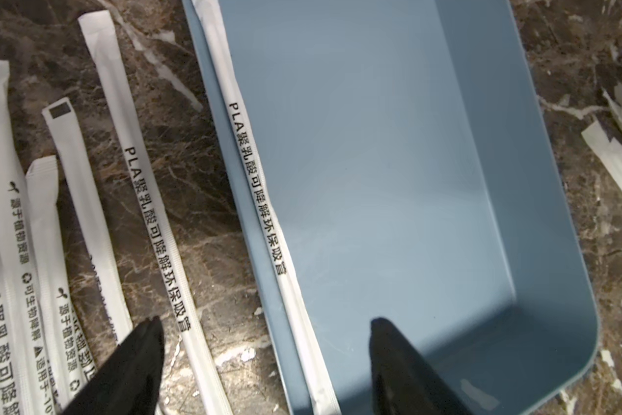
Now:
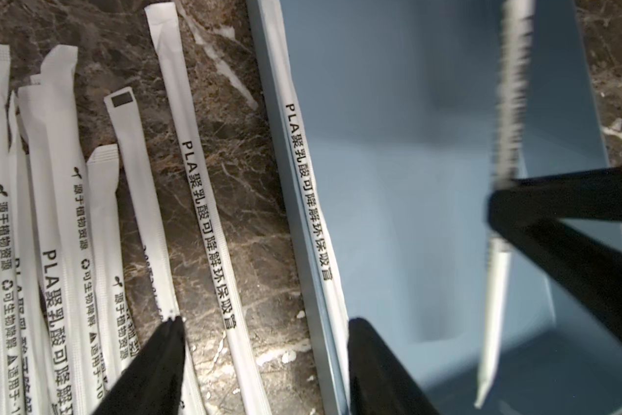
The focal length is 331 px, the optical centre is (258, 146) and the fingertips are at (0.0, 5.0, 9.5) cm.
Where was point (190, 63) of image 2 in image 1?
[130, 69]
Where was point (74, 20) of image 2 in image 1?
[7, 34]
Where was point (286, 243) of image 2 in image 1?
[240, 241]
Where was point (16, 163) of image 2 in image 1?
out of view
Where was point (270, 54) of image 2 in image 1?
[209, 55]
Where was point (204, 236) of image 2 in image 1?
[152, 240]
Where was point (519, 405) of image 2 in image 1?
[480, 382]
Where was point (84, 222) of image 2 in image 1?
[23, 236]
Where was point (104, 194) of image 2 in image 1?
[44, 206]
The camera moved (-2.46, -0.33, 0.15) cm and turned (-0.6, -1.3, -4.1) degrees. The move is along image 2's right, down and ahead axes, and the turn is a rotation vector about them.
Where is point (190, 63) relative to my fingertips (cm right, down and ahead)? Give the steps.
Same point in image 1: (130, 69)
Lens distortion: small
Without the rotation = (130, 69) rotated by (0.6, 1.3, 4.1) degrees = (144, 57)
Shift in x = 144 - 190 = -46 px
Pixels from centre = 144 - 258 = -114 px
Depth = (focal length · move right - pixels from centre · move ahead) / shift = (331 · (-2.46) - (-114) · 0.15) / (-46) = (-814.26 - (-17.1)) / (-46) = -797.16 / (-46) = 17.3 cm
Right of the camera ≈ -3.6 cm
Down from the camera ≈ -4.1 cm
Offset = (right, down, depth) - fingertips = (-3.6, -4.1, 17.3) - (0.0, 5.0, 9.5) = (-3.6, -9.1, 7.8) cm
If I closed now, would that point be between the fingertips? no
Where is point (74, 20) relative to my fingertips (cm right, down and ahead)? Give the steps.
Same point in image 1: (7, 34)
Lens distortion: small
Without the rotation = (7, 34) rotated by (0.6, 1.3, 4.1) degrees = (26, 15)
Shift in x = 26 - 74 = -48 px
Pixels from centre = 26 - 258 = -232 px
Depth = (focal length · move right - pixels from centre · move ahead) / shift = (331 · (-2.46) - (-232) · 0.15) / (-48) = (-814.26 - (-34.8)) / (-48) = -779.46 / (-48) = 16.2 cm
Right of the camera ≈ -9.0 cm
Down from the camera ≈ -5.8 cm
Offset = (right, down, depth) - fingertips = (-9.0, -5.8, 16.2) - (0.0, 5.0, 9.5) = (-9.0, -10.8, 6.7) cm
If I closed now, would that point be between the fingertips? no
